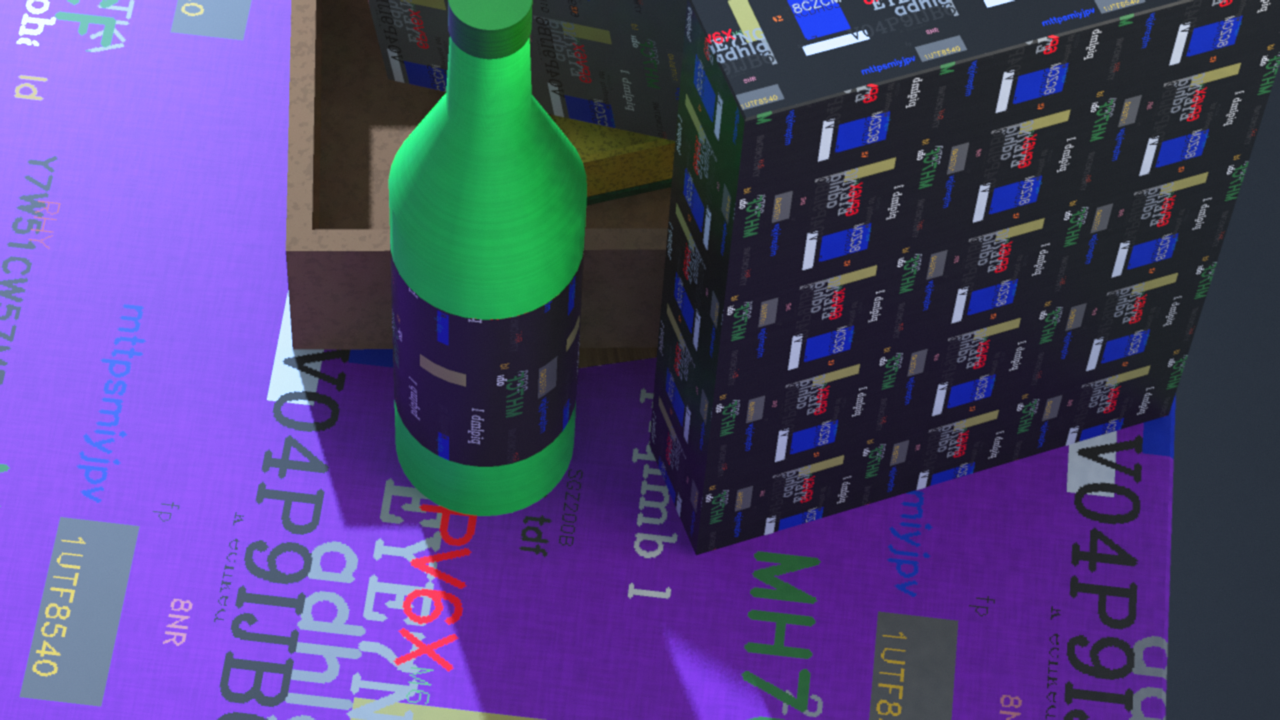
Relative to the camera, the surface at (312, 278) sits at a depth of 1.51 m.
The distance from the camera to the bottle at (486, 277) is 1.36 m.
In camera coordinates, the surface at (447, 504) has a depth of 1.51 m.
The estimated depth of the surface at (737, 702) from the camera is 1.47 m.
